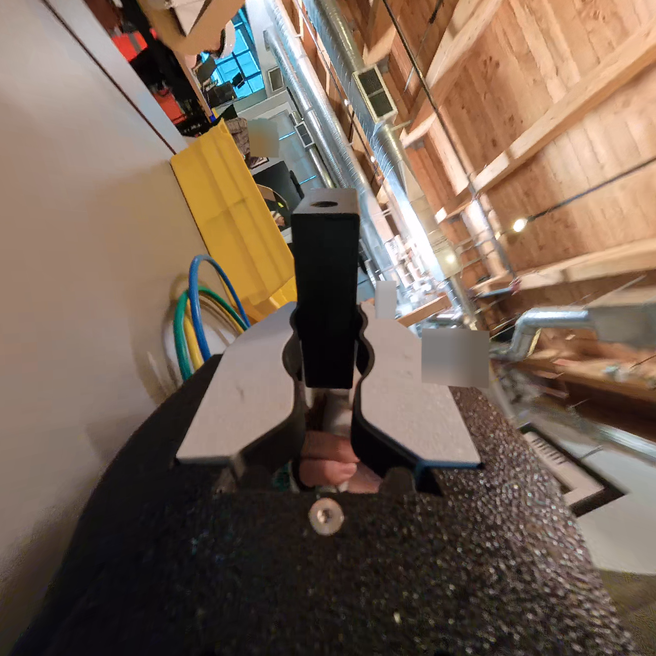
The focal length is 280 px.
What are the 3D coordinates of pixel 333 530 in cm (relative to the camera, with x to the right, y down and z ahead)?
(0.1, 3.6, 4.9)

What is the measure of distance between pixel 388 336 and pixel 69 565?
9.4 centimetres

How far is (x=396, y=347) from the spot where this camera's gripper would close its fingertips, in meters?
0.056

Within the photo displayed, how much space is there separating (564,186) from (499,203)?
86.3 centimetres

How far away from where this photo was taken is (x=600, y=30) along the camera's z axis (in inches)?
74.91

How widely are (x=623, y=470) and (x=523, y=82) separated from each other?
3686mm

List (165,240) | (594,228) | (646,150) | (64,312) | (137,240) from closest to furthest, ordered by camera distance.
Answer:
1. (64,312)
2. (137,240)
3. (165,240)
4. (646,150)
5. (594,228)

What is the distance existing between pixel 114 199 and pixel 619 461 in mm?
4083

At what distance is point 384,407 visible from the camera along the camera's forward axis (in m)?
0.074

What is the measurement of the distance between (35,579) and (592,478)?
0.899 m

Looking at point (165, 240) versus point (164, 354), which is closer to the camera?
point (164, 354)

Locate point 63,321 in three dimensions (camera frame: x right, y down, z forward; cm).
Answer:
(-11.2, -0.3, 11.7)

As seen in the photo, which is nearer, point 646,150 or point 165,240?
point 165,240

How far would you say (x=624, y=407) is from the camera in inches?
117.68

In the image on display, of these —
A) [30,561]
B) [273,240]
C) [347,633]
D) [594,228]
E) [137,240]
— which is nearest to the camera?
[347,633]

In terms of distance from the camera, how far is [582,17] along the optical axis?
6.418ft

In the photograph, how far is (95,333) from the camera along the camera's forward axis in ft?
0.425

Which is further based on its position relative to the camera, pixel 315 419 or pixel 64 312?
pixel 315 419

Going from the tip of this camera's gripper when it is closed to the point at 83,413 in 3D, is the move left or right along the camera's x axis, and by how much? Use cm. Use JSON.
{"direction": "left", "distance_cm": 9.3}

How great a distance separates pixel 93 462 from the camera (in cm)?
10.0

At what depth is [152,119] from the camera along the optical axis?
0.458m

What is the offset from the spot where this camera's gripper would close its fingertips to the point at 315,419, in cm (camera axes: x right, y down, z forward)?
(-1.0, 8.3, 7.5)

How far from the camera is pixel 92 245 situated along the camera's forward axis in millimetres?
157

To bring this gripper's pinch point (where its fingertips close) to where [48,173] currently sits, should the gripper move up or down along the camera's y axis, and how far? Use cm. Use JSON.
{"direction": "up", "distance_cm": 7.4}

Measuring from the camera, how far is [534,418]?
3.765m

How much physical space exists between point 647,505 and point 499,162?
322.6 cm

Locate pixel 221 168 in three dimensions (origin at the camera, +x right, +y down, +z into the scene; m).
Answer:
(-0.155, -0.232, 0.402)
